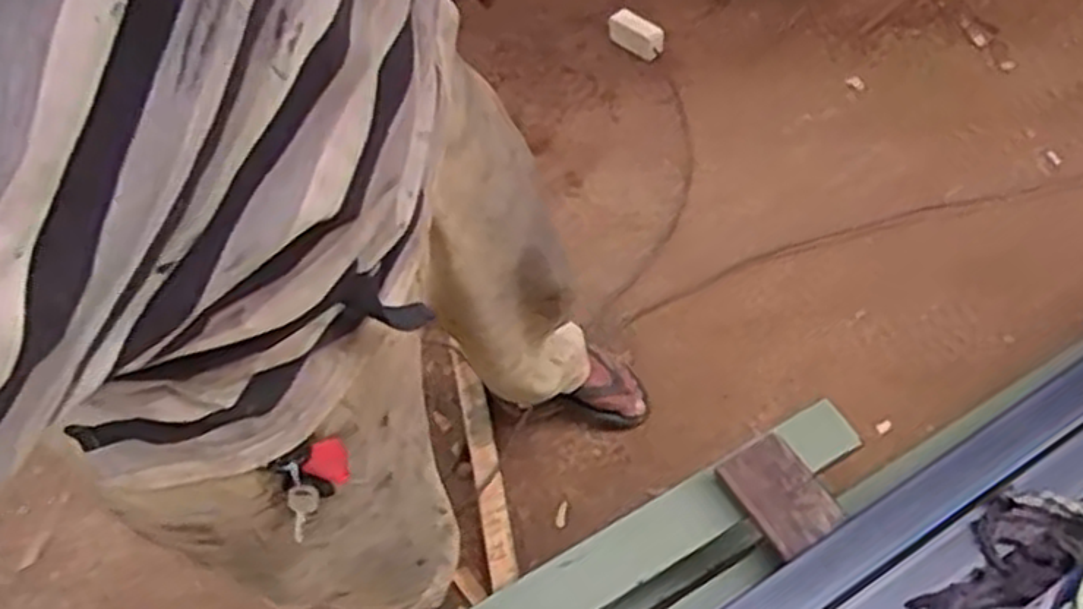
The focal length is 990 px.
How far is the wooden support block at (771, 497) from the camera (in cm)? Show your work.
Edges: (743, 446), (818, 540)
Actual size ≈ 13.8 cm
Size in the image = √((818 − 743)² + (540 − 446)²) = 120 px
Distance from the camera = focal length × actual size / size in the image = 990 × 13.8 / 120 = 113.8 cm
